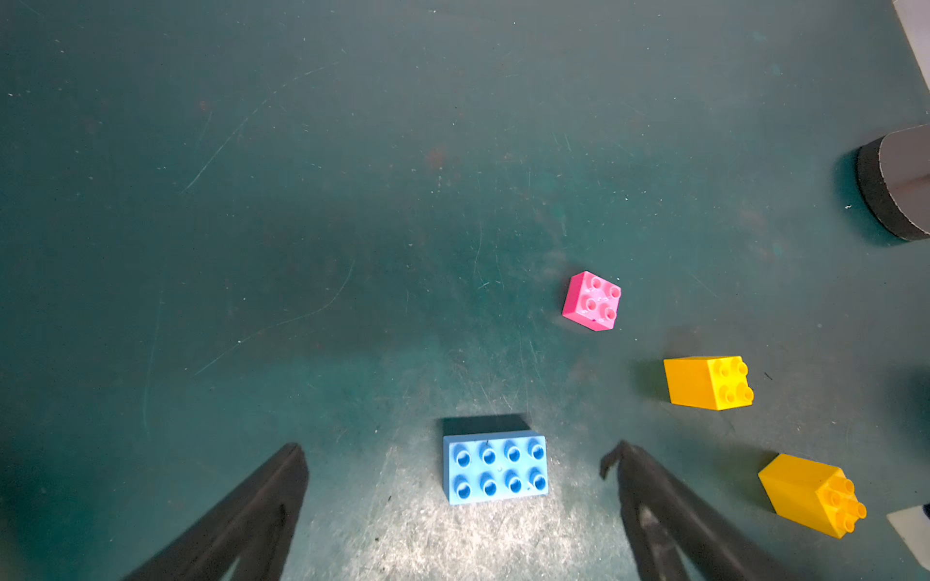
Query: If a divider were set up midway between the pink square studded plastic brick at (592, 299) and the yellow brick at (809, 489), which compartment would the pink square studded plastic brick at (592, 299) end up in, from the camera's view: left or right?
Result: left
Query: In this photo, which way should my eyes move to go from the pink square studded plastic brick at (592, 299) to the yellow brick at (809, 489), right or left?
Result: right
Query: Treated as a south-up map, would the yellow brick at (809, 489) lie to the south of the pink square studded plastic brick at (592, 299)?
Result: no
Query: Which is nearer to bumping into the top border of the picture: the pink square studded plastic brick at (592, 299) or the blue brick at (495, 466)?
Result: the pink square studded plastic brick
